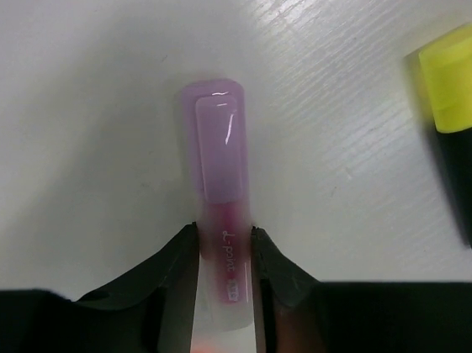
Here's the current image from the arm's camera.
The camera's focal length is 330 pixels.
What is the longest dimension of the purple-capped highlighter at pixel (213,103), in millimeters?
98 mm
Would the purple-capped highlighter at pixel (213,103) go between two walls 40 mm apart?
Yes
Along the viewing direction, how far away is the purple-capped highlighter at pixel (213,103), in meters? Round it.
0.11 m
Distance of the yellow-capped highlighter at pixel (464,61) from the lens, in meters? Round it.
0.11 m
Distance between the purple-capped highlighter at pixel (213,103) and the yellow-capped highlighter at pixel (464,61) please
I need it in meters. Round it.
0.09 m
